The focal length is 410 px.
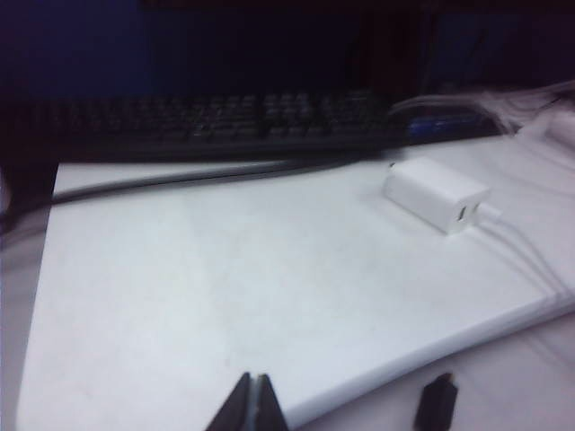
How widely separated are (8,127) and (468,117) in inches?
19.45

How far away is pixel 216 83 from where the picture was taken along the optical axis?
0.578 metres

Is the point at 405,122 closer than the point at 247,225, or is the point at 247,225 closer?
the point at 247,225

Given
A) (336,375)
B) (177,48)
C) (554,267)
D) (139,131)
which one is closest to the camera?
(336,375)

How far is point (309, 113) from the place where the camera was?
0.456 meters

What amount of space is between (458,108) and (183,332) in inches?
18.51

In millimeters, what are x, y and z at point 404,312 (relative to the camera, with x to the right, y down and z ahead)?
(62, 55, 233)

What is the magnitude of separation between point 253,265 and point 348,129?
21.9cm

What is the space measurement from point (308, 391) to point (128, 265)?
140 mm

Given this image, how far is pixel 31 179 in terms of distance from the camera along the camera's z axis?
0.367 m

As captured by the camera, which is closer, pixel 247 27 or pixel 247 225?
pixel 247 225

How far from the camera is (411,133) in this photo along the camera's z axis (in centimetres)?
45.5

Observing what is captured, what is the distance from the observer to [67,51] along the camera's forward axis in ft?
1.662

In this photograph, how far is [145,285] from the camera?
0.789ft

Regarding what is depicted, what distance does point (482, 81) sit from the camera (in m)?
0.747

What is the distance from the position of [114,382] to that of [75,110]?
1.078 feet

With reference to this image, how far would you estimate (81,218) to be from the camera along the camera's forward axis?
302 millimetres

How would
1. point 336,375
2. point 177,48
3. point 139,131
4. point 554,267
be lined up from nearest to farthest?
1. point 336,375
2. point 554,267
3. point 139,131
4. point 177,48

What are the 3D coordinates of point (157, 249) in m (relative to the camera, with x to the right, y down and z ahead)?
(-0.091, 0.022, 0.271)

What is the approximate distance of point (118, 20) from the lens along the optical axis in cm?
49.6

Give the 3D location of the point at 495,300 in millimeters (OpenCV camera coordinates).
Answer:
(119, 50, 244)

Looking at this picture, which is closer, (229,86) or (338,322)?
(338,322)

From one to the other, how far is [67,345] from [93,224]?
114mm
